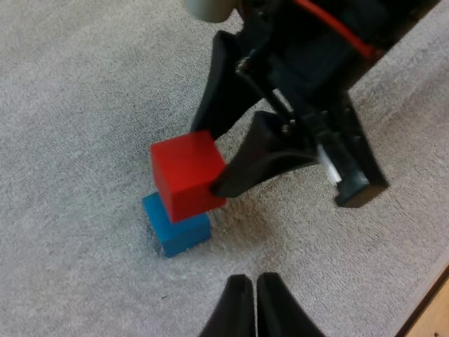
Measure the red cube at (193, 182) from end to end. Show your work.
True size: about 5.2 cm
Edge pixels: (176, 136), (204, 211)
Size in the image = sqrt((204 - 176)^2 + (211 - 136)^2) = 80 px
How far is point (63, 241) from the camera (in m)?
0.354
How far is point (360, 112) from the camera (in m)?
0.410
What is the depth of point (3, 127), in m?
0.407
